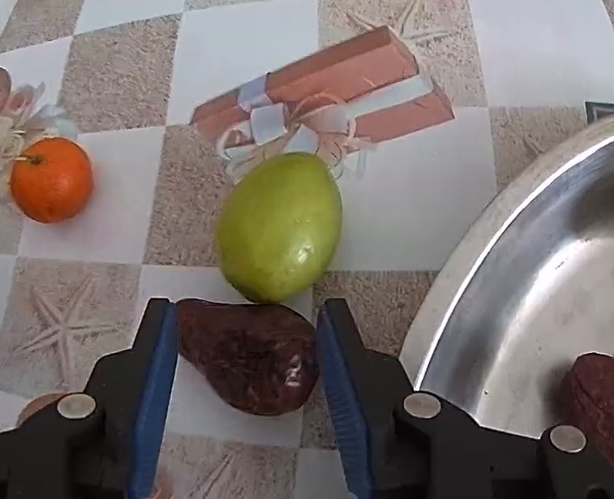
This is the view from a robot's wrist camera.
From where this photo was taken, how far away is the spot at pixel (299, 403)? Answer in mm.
139mm
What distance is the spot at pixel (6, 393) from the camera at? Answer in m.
0.170m
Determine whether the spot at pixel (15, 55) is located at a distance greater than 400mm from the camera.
no
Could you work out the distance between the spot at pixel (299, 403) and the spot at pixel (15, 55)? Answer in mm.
239mm
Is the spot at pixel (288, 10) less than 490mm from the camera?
yes
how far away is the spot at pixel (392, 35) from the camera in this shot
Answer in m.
0.185m
